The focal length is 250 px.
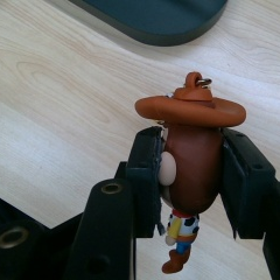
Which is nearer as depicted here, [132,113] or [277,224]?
[277,224]

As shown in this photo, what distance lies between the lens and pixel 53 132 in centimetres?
29.6

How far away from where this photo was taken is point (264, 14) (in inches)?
10.73

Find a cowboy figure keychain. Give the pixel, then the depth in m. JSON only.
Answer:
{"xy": [190, 153], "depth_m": 0.088}

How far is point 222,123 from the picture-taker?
0.263ft

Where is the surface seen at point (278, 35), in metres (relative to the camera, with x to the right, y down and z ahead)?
(0.156, -0.118, 0.269)

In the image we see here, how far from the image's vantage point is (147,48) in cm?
28.7

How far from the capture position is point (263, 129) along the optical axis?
266mm

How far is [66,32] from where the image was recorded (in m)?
0.300

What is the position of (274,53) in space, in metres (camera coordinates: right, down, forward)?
(0.151, -0.098, 0.269)

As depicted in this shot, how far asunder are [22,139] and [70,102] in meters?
0.068

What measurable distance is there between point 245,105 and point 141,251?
0.645ft

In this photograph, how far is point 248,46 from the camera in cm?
27.3

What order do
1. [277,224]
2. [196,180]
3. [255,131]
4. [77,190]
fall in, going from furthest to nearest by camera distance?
[77,190]
[255,131]
[196,180]
[277,224]

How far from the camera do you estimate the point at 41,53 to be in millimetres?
302

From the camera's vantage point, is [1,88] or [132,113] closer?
[132,113]
